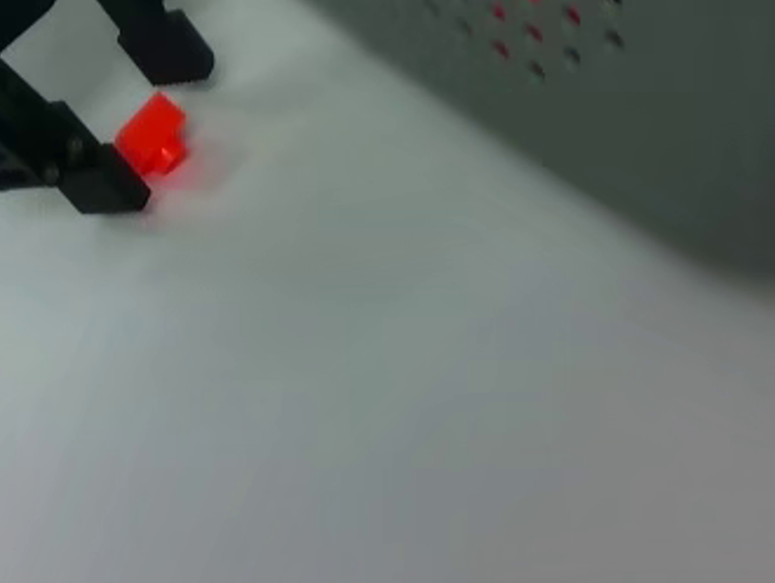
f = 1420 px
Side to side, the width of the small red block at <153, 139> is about 17 mm.
